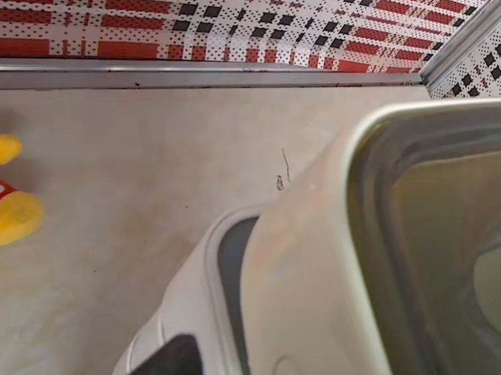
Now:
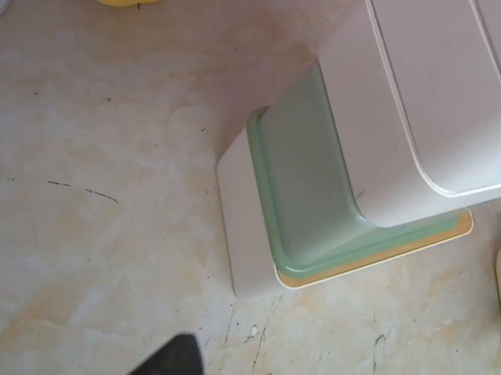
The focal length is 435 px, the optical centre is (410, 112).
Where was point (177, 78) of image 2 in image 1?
[17, 333]
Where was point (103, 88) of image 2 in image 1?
out of view
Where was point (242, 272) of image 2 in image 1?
out of view
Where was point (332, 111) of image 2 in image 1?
out of view
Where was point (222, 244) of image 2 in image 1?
out of view
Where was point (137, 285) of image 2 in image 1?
out of view
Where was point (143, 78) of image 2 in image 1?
out of view
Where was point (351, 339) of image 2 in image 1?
out of view
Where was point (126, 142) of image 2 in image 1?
out of view
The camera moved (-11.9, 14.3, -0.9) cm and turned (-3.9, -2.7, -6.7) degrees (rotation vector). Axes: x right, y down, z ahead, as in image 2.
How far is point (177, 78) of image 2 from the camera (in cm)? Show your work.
In image 1: (17, 333)
Lens distortion: small, but non-square pixels can throw off triangulation
Estimated depth ≈ 40.9 cm
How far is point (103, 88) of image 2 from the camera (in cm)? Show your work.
In image 1: out of view, so can't triangulate
Estimated depth ≈ 36.7 cm
